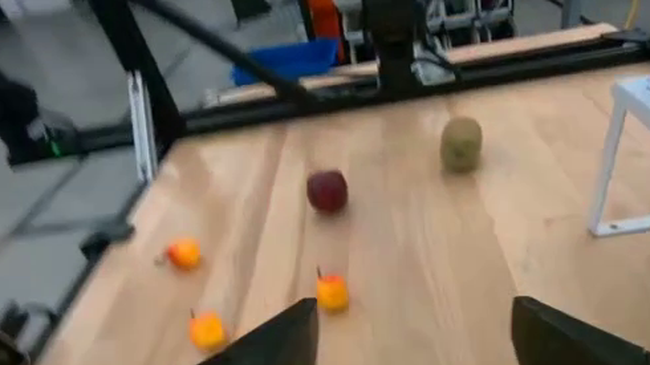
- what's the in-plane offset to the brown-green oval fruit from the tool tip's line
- 8.8 centimetres to the right and 0.3 centimetres up, roughly.
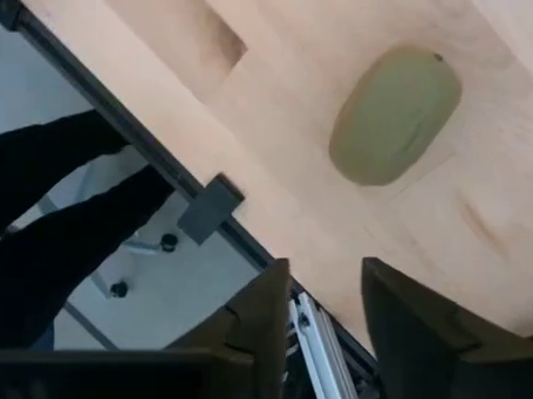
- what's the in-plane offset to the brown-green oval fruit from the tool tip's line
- 4.0 centimetres to the right and 4.2 centimetres up, roughly.
